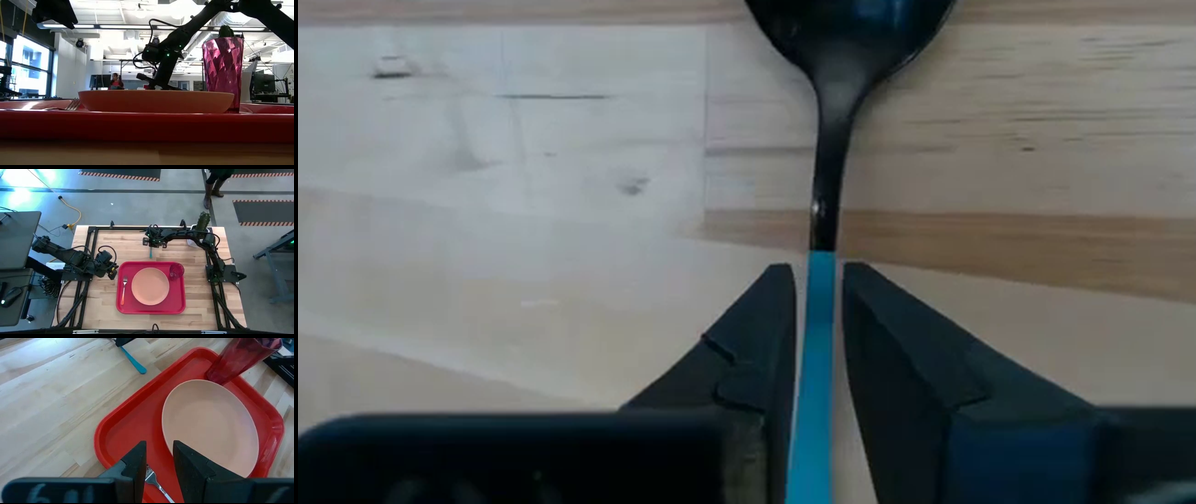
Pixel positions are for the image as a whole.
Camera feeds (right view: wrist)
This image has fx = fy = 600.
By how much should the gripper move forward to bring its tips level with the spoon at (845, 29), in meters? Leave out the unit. 0.007
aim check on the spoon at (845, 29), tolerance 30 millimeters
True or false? False.
